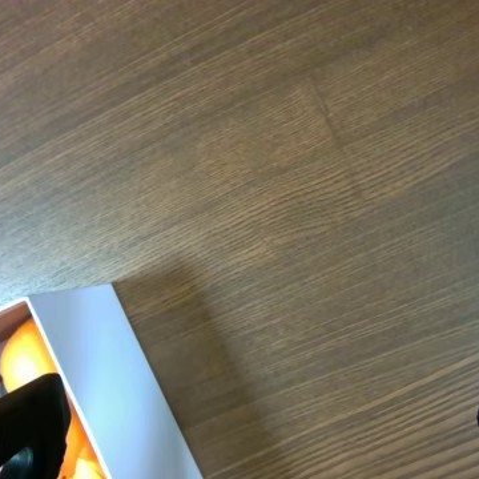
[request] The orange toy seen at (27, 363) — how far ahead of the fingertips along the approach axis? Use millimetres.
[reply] About 126 mm
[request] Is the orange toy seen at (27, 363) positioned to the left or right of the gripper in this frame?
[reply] Left
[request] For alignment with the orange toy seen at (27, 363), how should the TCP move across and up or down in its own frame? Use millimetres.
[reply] Left: 153 mm / down: 102 mm
